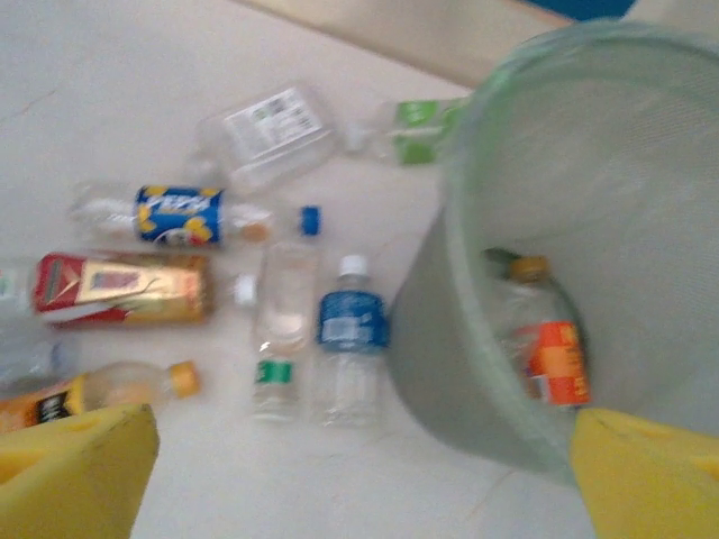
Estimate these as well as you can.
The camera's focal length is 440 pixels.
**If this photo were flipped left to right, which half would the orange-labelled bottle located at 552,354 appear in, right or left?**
left

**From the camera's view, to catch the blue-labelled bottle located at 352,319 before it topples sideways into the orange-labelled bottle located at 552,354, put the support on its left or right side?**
right

